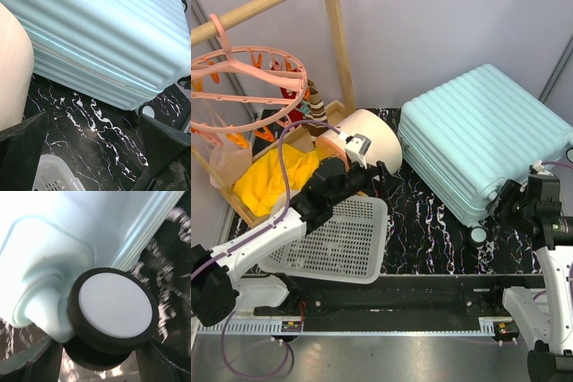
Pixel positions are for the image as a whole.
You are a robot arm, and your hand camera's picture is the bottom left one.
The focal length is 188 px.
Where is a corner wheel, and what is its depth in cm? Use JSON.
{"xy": [114, 308], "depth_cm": 10.4}
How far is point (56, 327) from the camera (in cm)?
10.5
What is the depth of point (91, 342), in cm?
9.9
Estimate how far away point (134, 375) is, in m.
0.34
